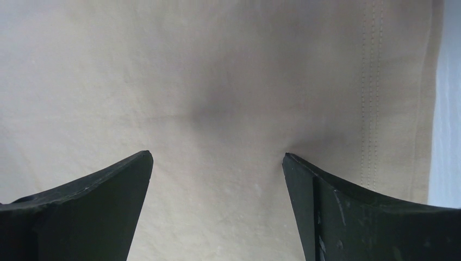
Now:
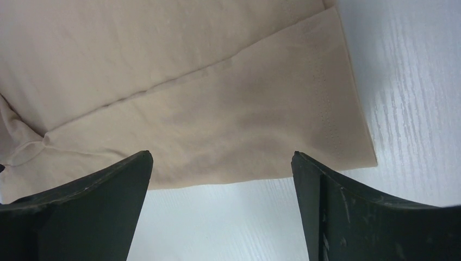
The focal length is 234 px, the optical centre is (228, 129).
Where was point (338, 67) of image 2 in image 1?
hidden
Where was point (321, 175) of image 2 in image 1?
on the gripper
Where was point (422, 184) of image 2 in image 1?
out of view
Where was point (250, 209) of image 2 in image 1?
out of view
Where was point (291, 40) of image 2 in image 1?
hidden
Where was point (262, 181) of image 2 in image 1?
out of view
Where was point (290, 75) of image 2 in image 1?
hidden
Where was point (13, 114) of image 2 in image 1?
out of view
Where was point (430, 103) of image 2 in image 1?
out of view
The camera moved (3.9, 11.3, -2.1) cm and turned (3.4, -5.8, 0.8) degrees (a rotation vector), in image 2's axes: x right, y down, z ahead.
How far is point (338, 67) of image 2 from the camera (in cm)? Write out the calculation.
In image 1: hidden, so can't triangulate
Depth by eye ≈ 15.3 cm
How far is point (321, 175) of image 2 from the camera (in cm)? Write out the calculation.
In image 1: it moves with the camera, so can't triangulate
Depth by eye ≈ 10.0 cm
